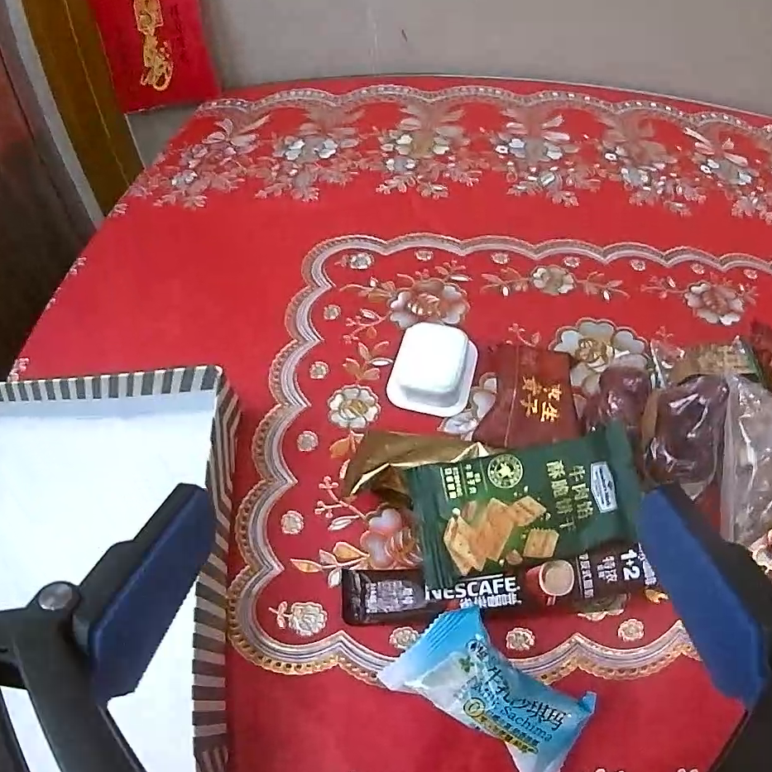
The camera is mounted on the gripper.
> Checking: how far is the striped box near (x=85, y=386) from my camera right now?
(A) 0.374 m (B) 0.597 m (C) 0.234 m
C
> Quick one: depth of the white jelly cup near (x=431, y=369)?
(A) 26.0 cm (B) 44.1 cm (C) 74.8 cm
A
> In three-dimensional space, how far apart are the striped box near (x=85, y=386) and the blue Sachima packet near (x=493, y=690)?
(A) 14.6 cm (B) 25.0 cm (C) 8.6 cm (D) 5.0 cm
B
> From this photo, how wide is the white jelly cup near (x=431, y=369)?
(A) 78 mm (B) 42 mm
B
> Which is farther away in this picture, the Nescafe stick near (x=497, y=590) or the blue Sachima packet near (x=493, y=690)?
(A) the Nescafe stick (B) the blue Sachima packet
A
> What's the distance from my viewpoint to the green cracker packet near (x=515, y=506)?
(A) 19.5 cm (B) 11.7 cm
A
